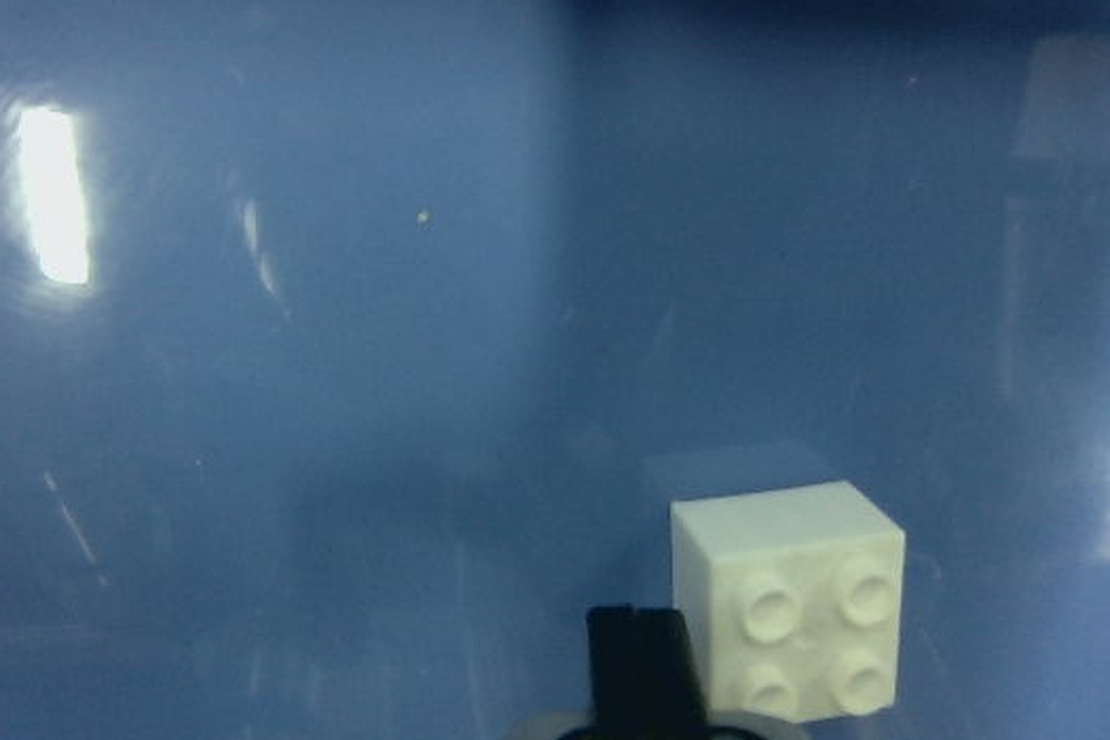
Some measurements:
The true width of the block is 3.4 cm.
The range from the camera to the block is 14.9 cm.
